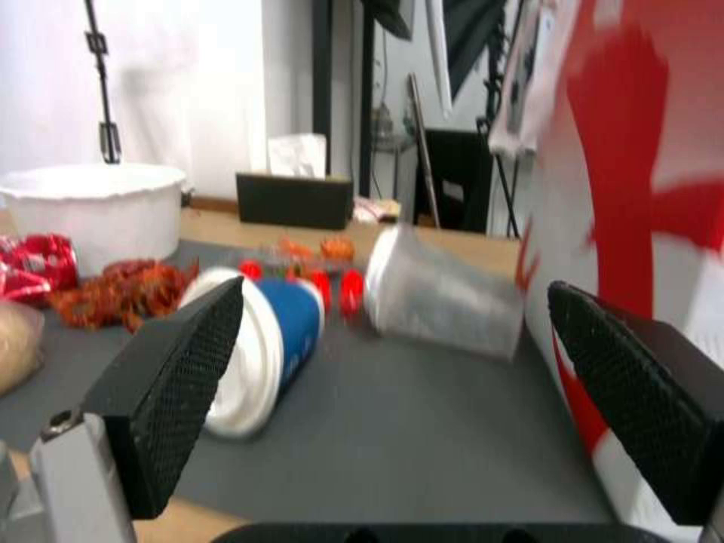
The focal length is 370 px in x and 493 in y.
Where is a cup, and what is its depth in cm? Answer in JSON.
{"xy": [423, 295], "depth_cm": 36.7}
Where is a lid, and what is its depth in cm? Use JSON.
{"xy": [245, 398], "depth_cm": 24.8}
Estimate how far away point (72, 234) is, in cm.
45.7
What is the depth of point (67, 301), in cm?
38.0
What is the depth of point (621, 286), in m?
0.227
